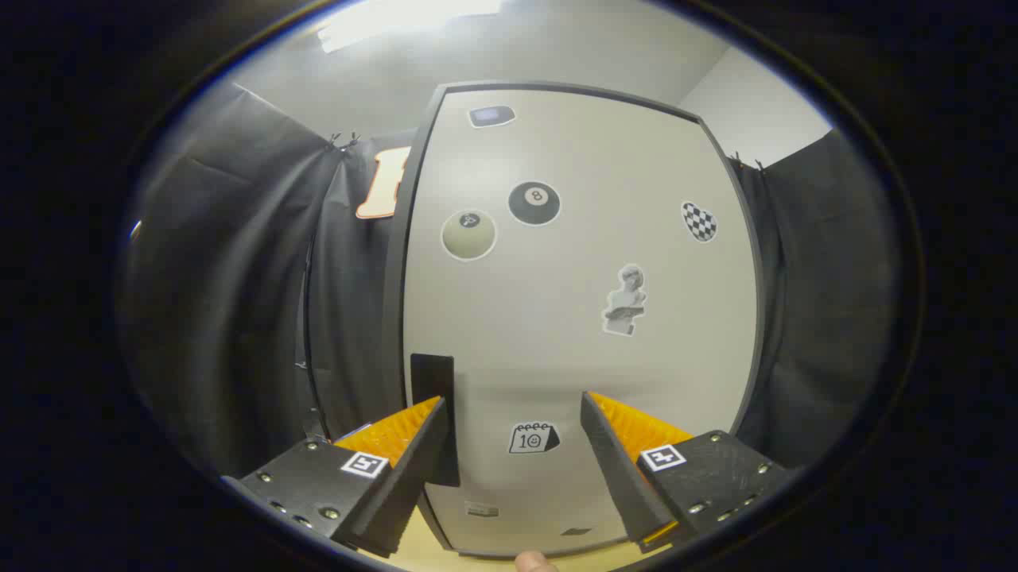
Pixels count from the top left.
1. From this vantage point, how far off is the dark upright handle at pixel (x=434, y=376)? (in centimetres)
About 15.9 centimetres.
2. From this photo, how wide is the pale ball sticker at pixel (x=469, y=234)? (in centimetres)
About 3.8 centimetres, judging by the image.
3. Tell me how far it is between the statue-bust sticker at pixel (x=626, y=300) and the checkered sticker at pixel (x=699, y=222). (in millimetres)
About 123 millimetres.
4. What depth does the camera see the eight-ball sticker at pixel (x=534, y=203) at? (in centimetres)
It's 18.0 centimetres away.
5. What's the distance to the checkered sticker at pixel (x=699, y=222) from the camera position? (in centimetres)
Estimated at 18.8 centimetres.
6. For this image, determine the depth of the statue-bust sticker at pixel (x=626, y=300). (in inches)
Approximately 6.9 inches.
